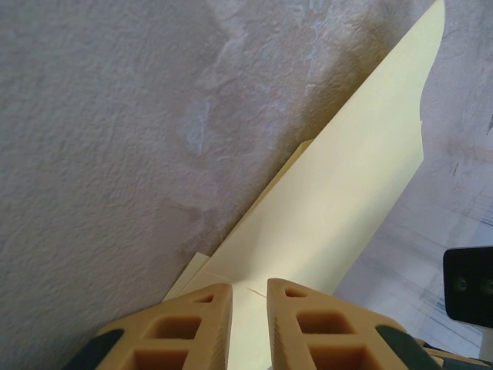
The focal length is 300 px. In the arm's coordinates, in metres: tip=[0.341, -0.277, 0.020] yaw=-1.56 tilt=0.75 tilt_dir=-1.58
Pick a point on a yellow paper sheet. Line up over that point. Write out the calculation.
Yellow paper sheet: at (306, 231)
Going straight down, the gripper lands at: (240, 288)
Error right in the image ≈ 0.032 m
Error up in the image ≈ 0.007 m
Image right, in the arm's axes = (cos(yaw), sin(yaw)) = (cos(-1.56), sin(-1.56)) = (0.011, -1.000)
Image up, in the arm's axes = (-sin(yaw), cos(yaw)) = (1.000, 0.011)
Move = error right × image right + error up × image up = 0.032 × (0.011, -1.000) + 0.007 × (1.000, 0.011) = (0.007, -0.032) m
Goal = tip + move = (0.341, -0.277) + (0.007, -0.032) = (0.348, -0.309) m
Distance to move = √(0.007² + (-0.032)²) = 0.033 m
Already lined up (within 0.02 m)? 0.033 ≥ 0.02, so no
